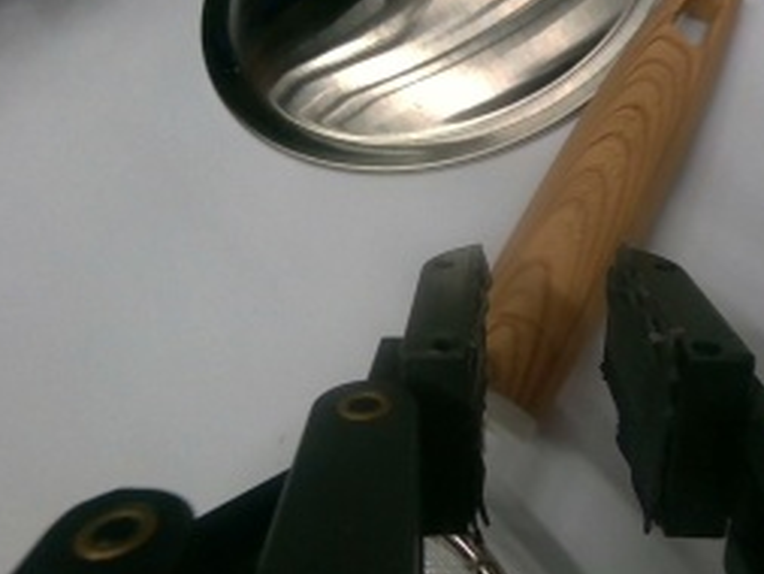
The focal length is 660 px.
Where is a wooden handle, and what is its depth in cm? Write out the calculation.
Pixel: (605, 185)
Opposite edges: (559, 156), (655, 208)
Size in pixels = sqrt((655 - 559)^2 + (208 - 156)^2) = 109 px
True size: about 2.2 cm
Distance = focal length * true size / size in pixels = 660 * 2.2 / 109 = 13.3 cm
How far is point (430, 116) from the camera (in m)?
0.171
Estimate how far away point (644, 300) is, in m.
0.088
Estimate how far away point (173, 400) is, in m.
0.157
